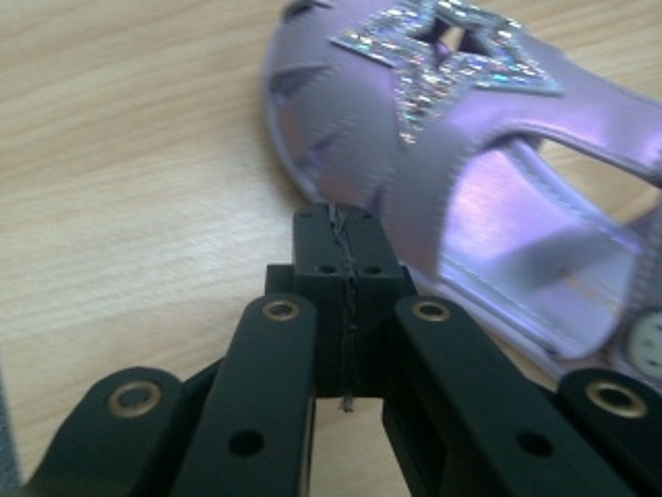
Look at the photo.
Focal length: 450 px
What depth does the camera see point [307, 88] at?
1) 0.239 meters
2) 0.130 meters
2) 0.130 meters

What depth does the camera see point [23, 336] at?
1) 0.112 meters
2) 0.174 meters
1) 0.112 meters

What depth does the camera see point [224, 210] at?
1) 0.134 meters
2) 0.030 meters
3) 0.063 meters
1) 0.134 meters

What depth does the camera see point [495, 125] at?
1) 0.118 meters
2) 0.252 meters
1) 0.118 meters

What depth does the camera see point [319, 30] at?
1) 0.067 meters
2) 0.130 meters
2) 0.130 meters

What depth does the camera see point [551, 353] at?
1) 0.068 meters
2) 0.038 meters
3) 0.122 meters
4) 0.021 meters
3) 0.122 meters

